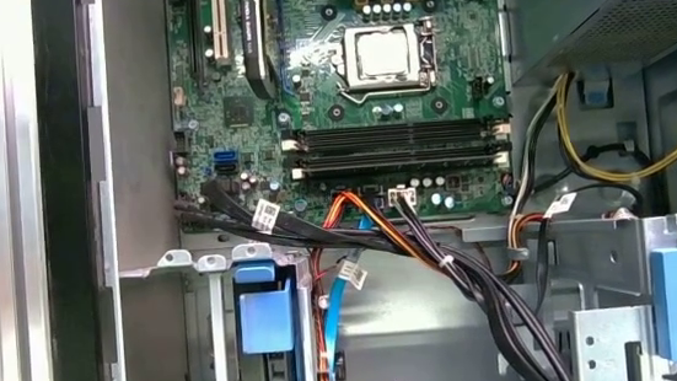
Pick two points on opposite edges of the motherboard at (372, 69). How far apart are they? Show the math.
Physical size ≈ 24.5 cm
Opposite edges: (170, 76), (503, 65)
Size in the image = √((503 − 170)² + (76 − 65)²) = 333 px
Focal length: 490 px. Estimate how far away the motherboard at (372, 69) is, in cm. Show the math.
Distance from the camera = focal length × physical size / size in the image = 490 × 24.5 / 333 = 36.1 cm
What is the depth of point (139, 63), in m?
0.300
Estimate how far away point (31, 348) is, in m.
0.375
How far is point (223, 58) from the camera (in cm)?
34.6
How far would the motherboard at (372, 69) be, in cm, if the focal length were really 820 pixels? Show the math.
Distance from the camera = focal length × physical size / size in the image = 820 × 24.5 / 333 = 60.3 cm
